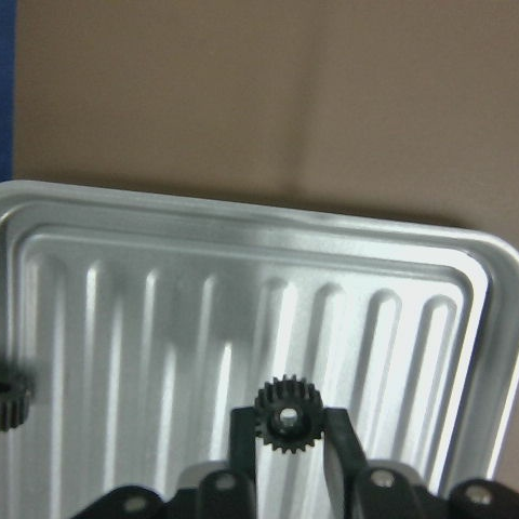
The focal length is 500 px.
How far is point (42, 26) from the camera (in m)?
0.16
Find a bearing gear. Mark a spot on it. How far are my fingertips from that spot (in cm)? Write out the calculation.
Where the fingertips would meet: pixel (288, 440), depth ≈ 16.0 cm
Bearing gear: pixel (289, 408), depth ≈ 14.8 cm
Ahead = object depth − fingertip depth = 14.8 − 16.0 = -1.2 cm
Right of the fingertips ≈ -0.1 cm
Down from the fingertips ≈ -1.4 cm
Total distance = √(ahead² + right² + down²) = √((-1.2)² + (-0.1)² + (-1.4)²) = 1.8 cm
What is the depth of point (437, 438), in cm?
19.9
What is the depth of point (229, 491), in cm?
11.0
